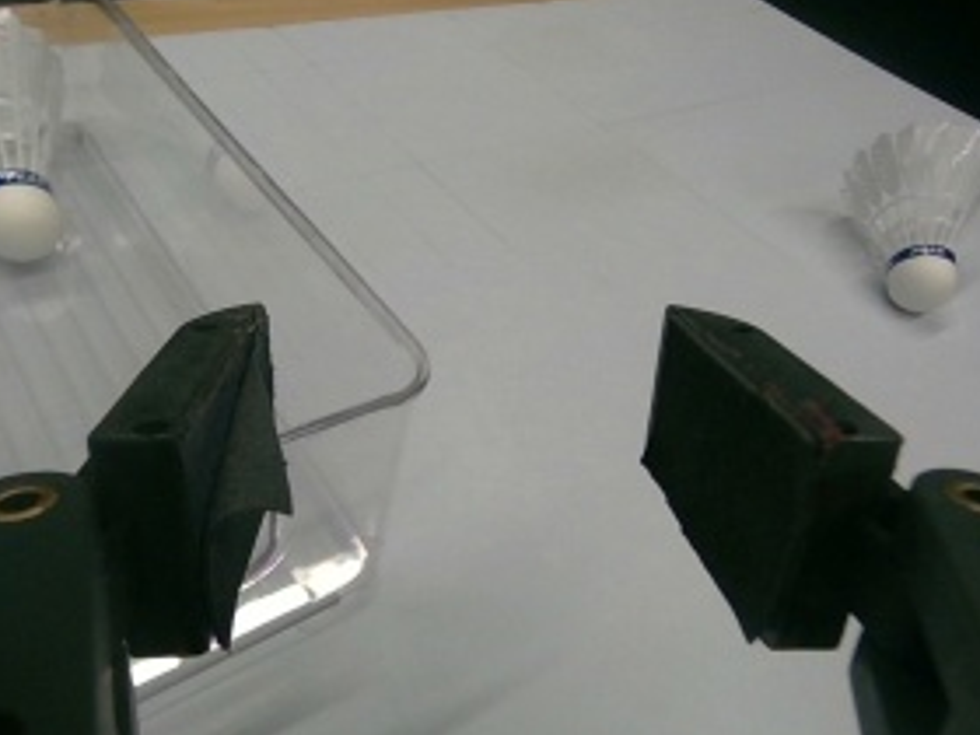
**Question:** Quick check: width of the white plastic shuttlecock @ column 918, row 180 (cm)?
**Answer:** 5.2

